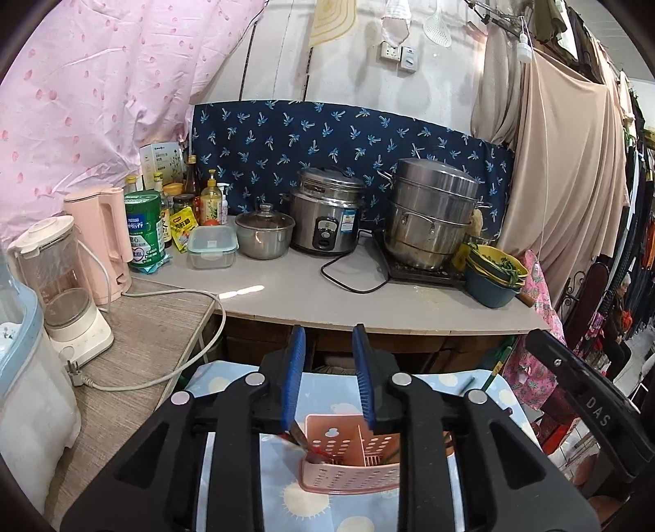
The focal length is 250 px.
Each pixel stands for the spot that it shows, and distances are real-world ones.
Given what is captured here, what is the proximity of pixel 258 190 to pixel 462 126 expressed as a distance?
3.343 feet

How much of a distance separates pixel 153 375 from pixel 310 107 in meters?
0.966

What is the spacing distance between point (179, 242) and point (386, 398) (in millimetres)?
829

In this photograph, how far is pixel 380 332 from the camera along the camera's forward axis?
0.551m

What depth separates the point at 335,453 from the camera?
0.276m

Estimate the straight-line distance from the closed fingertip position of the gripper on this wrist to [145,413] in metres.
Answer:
0.324

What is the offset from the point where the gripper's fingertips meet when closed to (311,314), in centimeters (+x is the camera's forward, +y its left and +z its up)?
(42.6, 3.7, -7.5)

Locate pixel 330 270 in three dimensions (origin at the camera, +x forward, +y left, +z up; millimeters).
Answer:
(754, -8, -15)

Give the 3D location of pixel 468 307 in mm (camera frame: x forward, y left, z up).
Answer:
(673, -427, -129)

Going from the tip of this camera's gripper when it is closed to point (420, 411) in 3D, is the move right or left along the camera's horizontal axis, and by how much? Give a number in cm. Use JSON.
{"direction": "right", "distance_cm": 2.8}

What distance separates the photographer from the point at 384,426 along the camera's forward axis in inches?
2.55

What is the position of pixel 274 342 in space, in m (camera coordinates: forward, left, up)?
(0.697, 0.157, -0.225)

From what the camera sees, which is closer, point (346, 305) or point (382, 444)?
point (382, 444)

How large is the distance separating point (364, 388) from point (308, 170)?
77.3 cm

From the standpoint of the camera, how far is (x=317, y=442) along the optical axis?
25.6cm

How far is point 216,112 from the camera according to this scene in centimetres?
81.9

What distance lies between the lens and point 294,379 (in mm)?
89

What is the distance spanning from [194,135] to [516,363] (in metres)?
1.628

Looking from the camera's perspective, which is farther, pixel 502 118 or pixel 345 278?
pixel 502 118

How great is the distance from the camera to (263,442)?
30.2cm

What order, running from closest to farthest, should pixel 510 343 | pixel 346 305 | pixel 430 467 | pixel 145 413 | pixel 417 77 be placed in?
pixel 430 467 < pixel 145 413 < pixel 346 305 < pixel 510 343 < pixel 417 77

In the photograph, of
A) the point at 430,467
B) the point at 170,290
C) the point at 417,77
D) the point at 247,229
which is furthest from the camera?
the point at 417,77

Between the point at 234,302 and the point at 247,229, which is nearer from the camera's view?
the point at 234,302

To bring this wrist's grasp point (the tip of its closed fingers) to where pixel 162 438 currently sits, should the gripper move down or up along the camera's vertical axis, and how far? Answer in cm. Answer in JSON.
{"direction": "down", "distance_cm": 1.8}

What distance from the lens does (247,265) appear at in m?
0.699

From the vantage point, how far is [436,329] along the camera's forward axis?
1.858ft

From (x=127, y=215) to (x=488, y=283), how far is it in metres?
1.026
